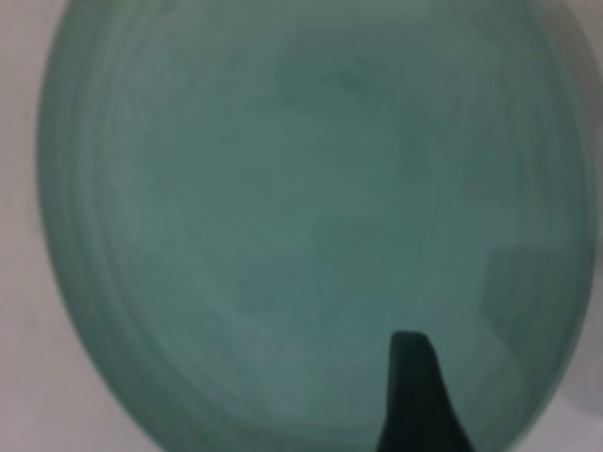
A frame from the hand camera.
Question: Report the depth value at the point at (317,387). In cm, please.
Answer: Roughly 20.4 cm.

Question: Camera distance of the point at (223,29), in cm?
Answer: Roughly 19.9 cm.

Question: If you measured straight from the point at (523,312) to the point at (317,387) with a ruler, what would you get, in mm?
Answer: Roughly 78 mm.

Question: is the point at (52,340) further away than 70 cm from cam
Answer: No.

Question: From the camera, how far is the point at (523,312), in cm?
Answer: Roughly 16.3 cm.

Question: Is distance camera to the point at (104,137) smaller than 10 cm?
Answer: No.

